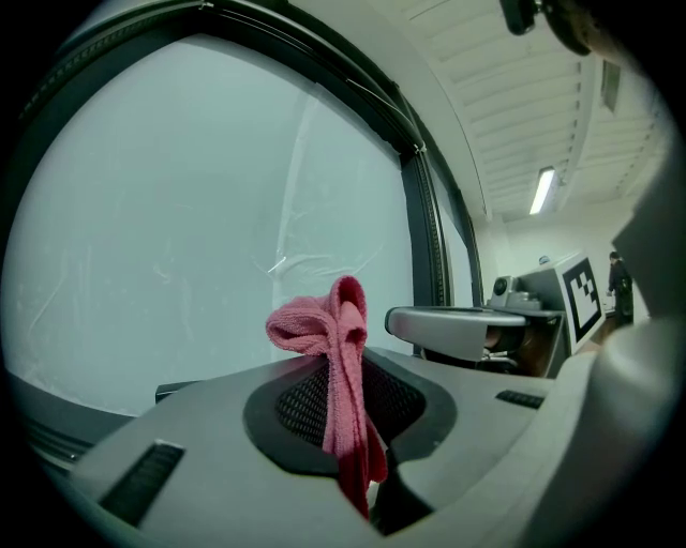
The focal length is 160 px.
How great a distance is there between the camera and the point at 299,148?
0.815 feet

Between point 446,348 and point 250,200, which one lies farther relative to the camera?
point 250,200

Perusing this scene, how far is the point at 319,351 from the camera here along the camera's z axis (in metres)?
0.087

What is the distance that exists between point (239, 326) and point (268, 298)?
1.91 inches

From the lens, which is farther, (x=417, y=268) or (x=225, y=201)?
(x=417, y=268)

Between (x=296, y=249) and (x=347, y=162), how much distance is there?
263 millimetres

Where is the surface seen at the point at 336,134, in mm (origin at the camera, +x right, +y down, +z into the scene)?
(-21, -332, 324)

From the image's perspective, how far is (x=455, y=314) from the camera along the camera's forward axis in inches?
3.63

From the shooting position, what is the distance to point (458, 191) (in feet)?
6.444

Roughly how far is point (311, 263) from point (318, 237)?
47 millimetres

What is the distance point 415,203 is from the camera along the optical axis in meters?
0.494

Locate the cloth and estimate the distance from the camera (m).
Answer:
(334,364), 0.080 m

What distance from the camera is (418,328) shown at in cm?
10.4

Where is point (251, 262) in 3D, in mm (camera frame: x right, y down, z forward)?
(-113, -10, 180)

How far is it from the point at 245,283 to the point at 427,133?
6.418 feet

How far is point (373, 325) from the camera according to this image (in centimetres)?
31.7

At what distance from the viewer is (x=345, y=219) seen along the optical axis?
30.3 centimetres

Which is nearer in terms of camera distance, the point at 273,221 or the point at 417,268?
the point at 273,221
